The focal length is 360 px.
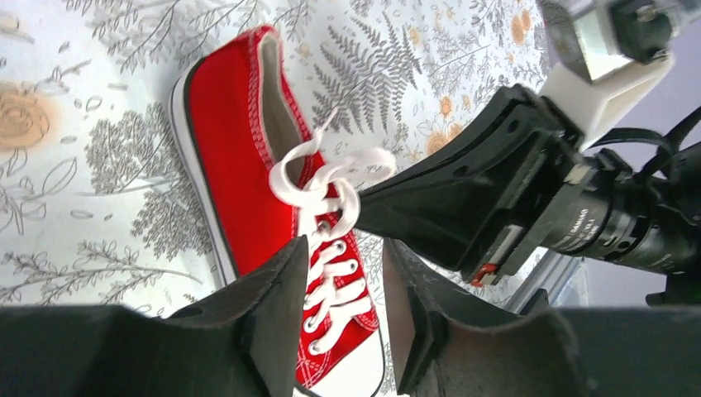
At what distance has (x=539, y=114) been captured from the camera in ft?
0.555

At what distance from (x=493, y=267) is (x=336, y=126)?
0.527 feet

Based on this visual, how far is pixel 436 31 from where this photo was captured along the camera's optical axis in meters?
0.381

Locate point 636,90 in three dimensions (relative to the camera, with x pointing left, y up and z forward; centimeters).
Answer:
(-12.2, 4.8, 15.1)

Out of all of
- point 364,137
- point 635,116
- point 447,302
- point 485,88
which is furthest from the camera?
point 635,116

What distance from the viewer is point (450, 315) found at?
69 millimetres

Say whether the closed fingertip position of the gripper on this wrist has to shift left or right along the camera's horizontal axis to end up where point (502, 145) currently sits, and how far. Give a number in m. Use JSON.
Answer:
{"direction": "right", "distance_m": 0.075}

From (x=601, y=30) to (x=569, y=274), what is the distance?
0.615m

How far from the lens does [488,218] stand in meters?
0.190

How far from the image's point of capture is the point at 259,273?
0.101 meters

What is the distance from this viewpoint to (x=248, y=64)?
0.168 m

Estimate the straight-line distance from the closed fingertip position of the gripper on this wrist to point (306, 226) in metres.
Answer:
0.053

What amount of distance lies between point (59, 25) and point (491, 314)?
8.93 inches

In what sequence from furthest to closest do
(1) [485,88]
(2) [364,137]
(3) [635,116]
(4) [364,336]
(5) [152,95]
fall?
(3) [635,116] > (1) [485,88] > (2) [364,137] > (4) [364,336] > (5) [152,95]

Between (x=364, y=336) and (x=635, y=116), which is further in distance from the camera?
(x=635, y=116)

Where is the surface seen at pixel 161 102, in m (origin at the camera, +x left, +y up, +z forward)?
(0.109, 0.057, 0.202)

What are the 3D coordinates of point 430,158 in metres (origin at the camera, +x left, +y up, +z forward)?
(-0.046, 0.026, 0.210)

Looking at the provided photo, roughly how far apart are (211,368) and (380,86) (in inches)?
11.95

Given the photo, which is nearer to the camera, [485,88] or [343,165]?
[343,165]

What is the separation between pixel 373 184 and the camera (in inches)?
8.20

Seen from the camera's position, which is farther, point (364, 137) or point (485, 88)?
point (485, 88)

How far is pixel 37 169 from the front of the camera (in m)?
0.166

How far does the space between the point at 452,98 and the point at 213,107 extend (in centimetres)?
29.7

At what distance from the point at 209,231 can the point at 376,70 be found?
203mm

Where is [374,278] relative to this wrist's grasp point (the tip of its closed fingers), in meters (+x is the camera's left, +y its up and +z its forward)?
(-0.021, -0.049, 0.166)

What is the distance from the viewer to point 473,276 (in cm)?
20.5

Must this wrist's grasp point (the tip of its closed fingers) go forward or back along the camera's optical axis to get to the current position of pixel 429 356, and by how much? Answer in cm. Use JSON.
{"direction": "back", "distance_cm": 8.5}
